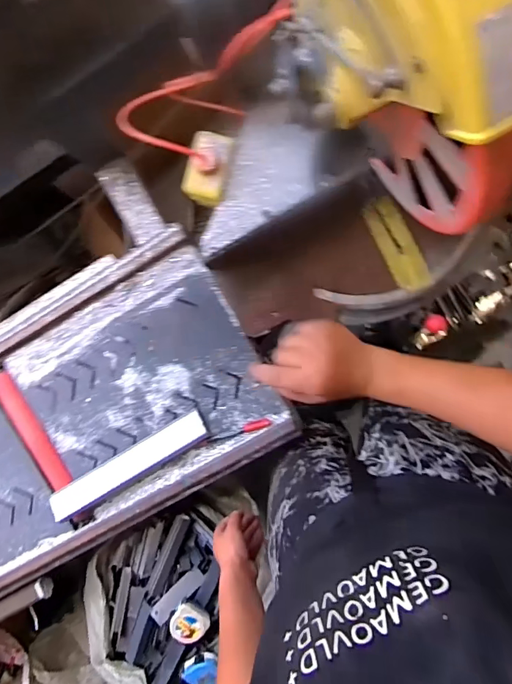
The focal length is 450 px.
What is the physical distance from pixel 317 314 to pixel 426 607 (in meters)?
0.520

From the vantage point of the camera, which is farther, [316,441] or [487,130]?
[316,441]

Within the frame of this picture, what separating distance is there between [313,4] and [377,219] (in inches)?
13.30

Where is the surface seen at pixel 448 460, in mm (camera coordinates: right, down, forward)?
(228, 141, 532)

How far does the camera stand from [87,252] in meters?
1.380

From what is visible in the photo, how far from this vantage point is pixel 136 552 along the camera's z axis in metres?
0.900

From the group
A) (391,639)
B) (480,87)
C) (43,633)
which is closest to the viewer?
(391,639)

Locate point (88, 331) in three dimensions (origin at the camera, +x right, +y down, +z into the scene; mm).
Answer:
(-293, -19, 784)

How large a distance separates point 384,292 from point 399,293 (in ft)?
0.086

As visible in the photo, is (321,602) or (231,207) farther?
(231,207)

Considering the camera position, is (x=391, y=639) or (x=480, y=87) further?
(x=480, y=87)

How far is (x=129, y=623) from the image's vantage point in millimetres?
897

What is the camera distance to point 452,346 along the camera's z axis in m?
1.420

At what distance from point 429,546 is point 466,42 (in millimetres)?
309

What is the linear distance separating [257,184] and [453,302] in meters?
0.912

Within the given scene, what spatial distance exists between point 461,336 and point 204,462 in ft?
3.284

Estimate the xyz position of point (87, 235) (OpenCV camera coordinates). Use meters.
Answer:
(-0.498, -0.314, 1.320)

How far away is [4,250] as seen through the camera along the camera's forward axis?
1.359m

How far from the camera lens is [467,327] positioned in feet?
4.618

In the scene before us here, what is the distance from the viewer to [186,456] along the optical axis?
785 mm

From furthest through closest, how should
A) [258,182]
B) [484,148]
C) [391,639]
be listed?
[258,182]
[484,148]
[391,639]

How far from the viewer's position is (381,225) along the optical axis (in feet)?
2.305

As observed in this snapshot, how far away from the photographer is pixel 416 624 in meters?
0.237
